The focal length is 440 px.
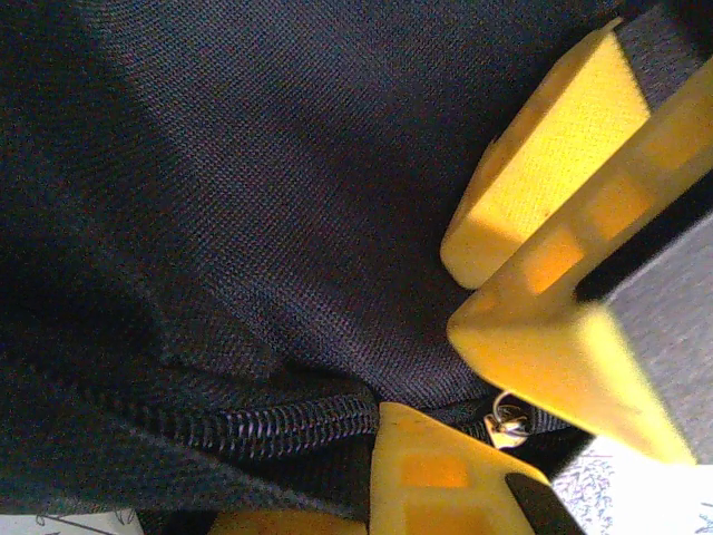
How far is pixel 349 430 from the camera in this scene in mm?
78

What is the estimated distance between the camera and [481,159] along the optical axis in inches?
4.76

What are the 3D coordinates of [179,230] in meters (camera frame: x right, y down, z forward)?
(-0.035, -0.007, 0.084)

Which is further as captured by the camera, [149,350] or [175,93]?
[175,93]

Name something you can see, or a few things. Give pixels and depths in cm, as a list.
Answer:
- black backpack (257, 190): 9.5 cm

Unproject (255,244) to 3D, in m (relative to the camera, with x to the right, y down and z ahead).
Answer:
(-0.022, -0.005, 0.090)

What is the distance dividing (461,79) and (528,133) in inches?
1.33

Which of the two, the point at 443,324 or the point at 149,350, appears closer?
the point at 149,350

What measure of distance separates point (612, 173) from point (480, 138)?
0.068 meters

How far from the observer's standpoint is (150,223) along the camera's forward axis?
0.267ft

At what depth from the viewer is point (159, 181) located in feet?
0.282

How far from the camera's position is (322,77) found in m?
0.111

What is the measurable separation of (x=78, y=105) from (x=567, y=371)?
0.098 metres

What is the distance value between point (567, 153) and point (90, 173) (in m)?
0.099

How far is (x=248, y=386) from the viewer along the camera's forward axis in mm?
71

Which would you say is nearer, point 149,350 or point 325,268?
point 149,350

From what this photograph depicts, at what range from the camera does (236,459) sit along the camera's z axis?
2.43 inches

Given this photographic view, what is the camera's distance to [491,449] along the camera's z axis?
0.235ft
